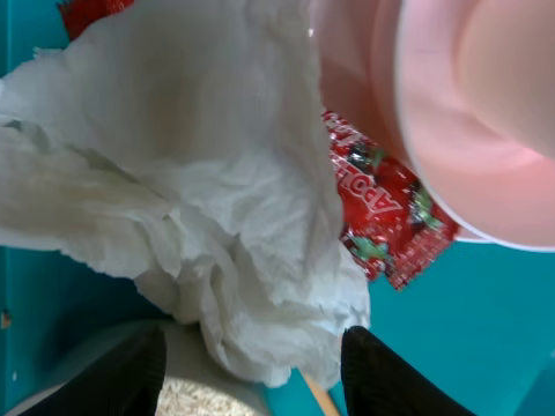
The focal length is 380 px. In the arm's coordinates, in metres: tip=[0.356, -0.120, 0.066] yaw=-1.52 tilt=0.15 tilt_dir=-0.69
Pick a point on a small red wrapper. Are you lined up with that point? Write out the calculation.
Small red wrapper: at (399, 231)
Where the gripper would land: (244, 283)
Gap right in the image ≈ 0.051 m
Gap up in the image ≈ 0.016 m
Image right, in the arm's axes = (cos(yaw), sin(yaw)) = (cos(-1.52), sin(-1.52)) = (0.051, -0.999)
Image up, in the arm's axes = (-sin(yaw), cos(yaw)) = (0.999, 0.051)
Move = gap right × image right + gap up × image up = 0.051 × (0.051, -0.999) + 0.016 × (0.999, 0.051) = (0.019, -0.050) m
New position = tip + move = (0.356, -0.120) + (0.019, -0.050) = (0.375, -0.170) m
Distance to move = √(0.019² + (-0.050)²) = 0.053 m
Lined up (within 0.02 m)? 0.053 ≥ 0.02, so no
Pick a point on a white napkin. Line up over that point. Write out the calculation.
White napkin: at (134, 156)
Where the gripper would land: (244, 283)
Gap right in the image ≈ -0.032 m
Gap up in the image ≈ 0.042 m
Image right, in the arm's axes = (cos(yaw), sin(yaw)) = (cos(-1.52), sin(-1.52)) = (0.051, -0.999)
Image up, in the arm's axes = (-sin(yaw), cos(yaw)) = (0.999, 0.051)
Move = gap right × image right + gap up × image up = -0.032 × (0.051, -0.999) + 0.042 × (0.999, 0.051) = (0.040, 0.034) m
New position = tip + move = (0.356, -0.120) + (0.040, 0.034) = (0.396, -0.086) m
Distance to move = √(0.040² + 0.034²) = 0.052 m
Lined up already (within 0.02 m)? 0.052 ≥ 0.02, so no
